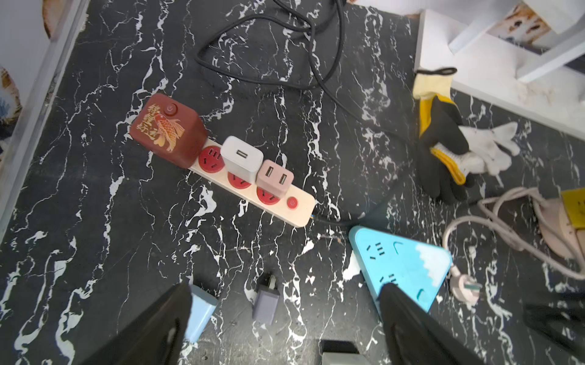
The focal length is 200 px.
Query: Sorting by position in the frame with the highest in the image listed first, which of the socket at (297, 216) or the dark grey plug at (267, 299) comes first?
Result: The socket.
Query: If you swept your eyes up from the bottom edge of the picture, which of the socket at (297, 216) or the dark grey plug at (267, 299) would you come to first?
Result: The dark grey plug.
